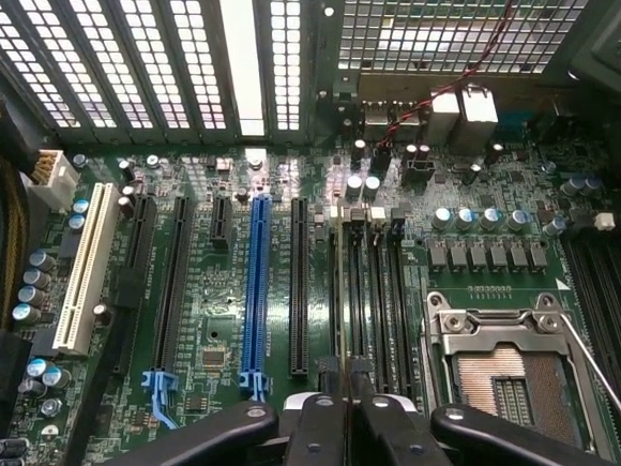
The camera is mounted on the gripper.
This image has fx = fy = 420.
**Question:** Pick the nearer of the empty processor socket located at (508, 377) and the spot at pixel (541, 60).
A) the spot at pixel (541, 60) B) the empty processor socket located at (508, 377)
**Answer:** B

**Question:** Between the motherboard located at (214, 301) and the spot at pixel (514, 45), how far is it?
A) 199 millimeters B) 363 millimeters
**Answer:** A

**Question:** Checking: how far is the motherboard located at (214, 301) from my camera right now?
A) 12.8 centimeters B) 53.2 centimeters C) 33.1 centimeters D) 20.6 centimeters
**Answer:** D

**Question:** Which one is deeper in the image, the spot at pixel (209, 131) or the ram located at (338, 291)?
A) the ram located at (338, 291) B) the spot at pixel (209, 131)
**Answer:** B

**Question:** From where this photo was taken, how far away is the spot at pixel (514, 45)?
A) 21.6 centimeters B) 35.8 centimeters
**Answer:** A

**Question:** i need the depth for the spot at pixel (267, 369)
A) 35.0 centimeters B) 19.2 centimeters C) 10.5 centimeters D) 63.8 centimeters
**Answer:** B

